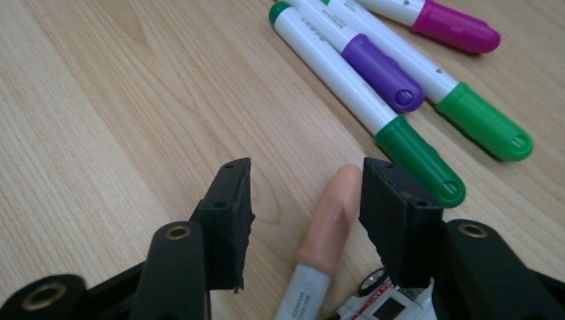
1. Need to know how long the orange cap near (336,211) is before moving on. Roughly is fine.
5 centimetres
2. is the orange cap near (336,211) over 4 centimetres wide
no
